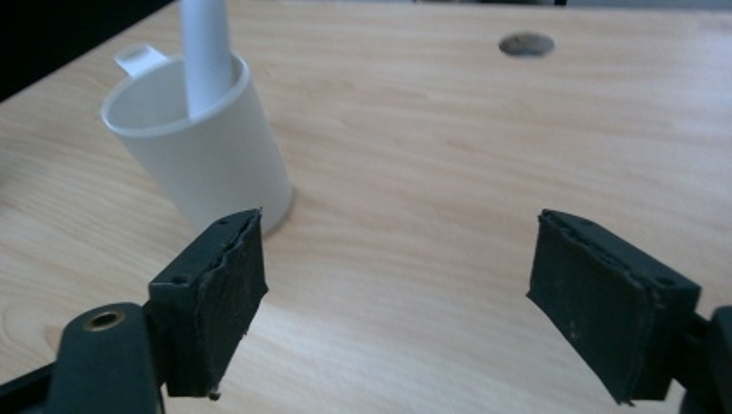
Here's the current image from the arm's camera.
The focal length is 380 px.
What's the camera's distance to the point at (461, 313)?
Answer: 7.6 in
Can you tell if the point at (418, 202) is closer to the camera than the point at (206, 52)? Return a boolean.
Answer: False
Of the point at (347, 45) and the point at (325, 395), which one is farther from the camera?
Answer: The point at (347, 45)
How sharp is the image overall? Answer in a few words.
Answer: Somewhat soft and blurry
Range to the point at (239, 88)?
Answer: 7.4 in
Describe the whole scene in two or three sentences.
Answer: A white cup with a small tab-like handle stands on a light wood-grain surface, with a white rod-like object sticking out of it. Two dark gripper fingers reach in from the lower left and lower right, with nothing held between them. A round hole is visible in the surface toward the back.
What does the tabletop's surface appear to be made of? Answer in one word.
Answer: Wood
